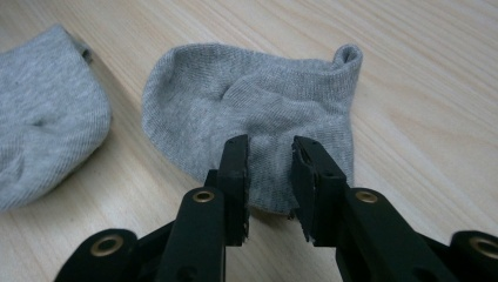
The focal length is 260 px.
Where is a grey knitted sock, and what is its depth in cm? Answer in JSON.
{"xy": [226, 91], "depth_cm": 10.9}
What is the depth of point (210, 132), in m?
0.100
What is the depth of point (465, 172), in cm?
12.2
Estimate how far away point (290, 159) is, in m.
0.094
